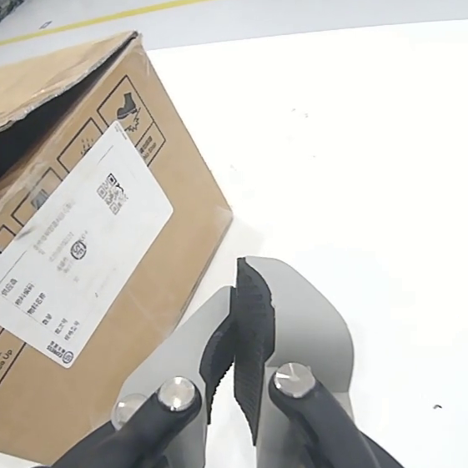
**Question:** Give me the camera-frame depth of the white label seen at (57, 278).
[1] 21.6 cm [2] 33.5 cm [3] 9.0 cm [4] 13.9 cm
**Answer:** 1

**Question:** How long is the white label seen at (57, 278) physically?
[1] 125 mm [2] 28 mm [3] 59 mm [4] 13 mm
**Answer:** 1

